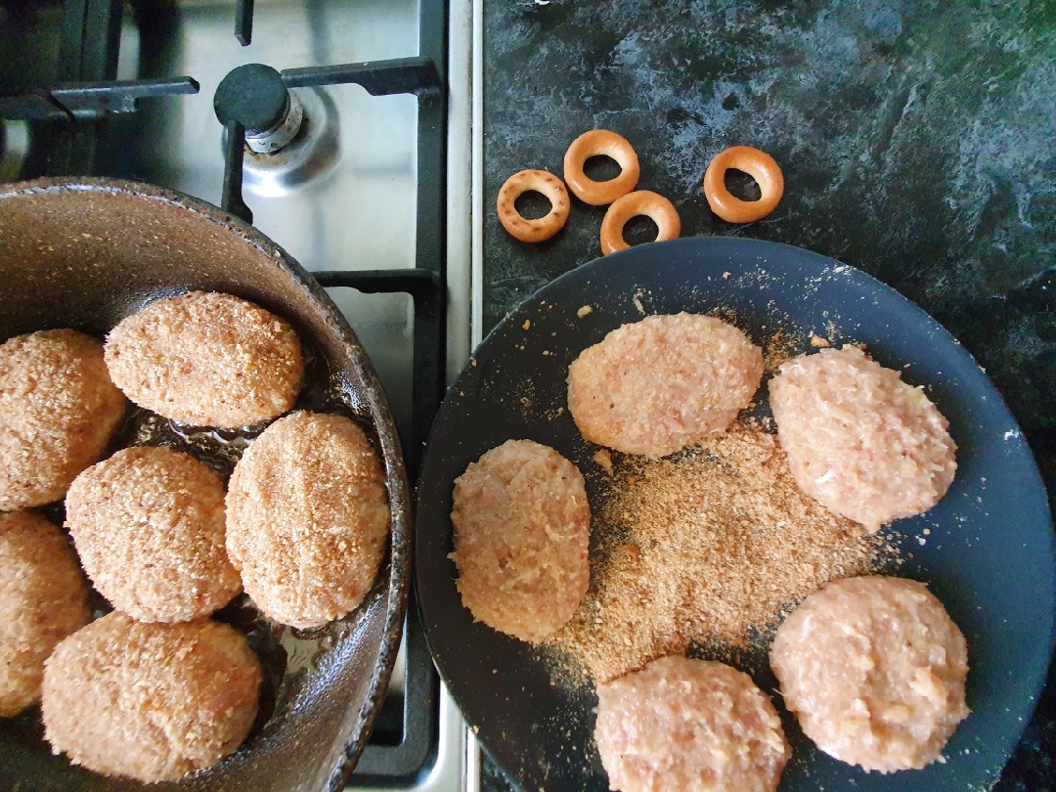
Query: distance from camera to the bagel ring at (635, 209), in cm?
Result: Its depth is about 45.4 centimetres.
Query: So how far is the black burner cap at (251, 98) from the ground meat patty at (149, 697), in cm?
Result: Around 28.1 centimetres.
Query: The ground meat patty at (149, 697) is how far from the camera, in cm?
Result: It's roughly 34.9 centimetres from the lens.
